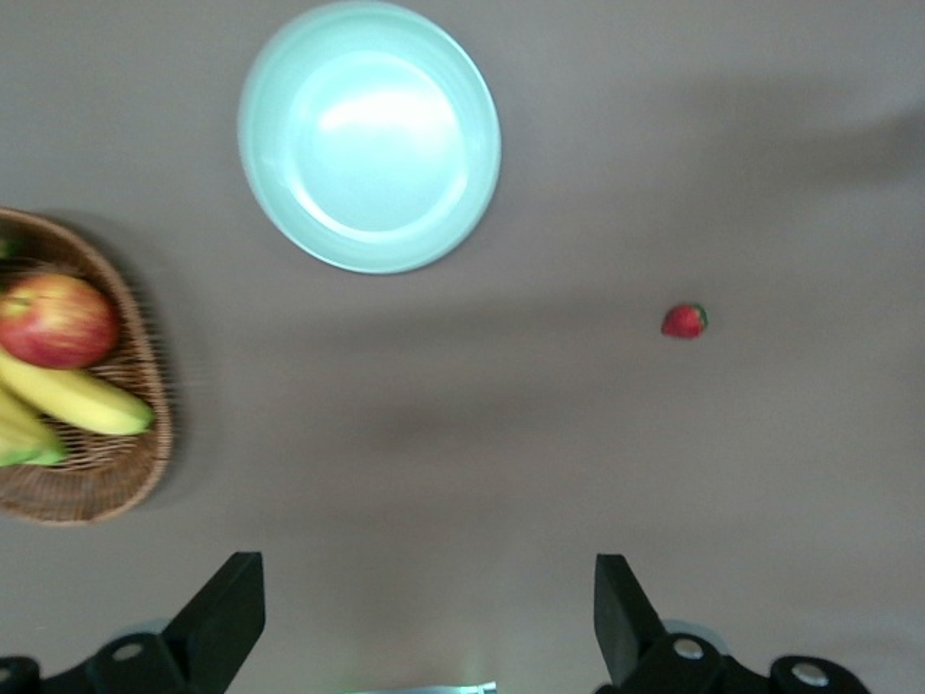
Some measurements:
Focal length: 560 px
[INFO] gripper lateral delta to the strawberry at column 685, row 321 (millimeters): right 201
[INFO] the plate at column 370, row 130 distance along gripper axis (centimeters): 30.4
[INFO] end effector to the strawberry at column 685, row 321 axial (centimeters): 33.2
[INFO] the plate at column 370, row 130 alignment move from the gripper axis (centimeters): left 6.8, up 21.5
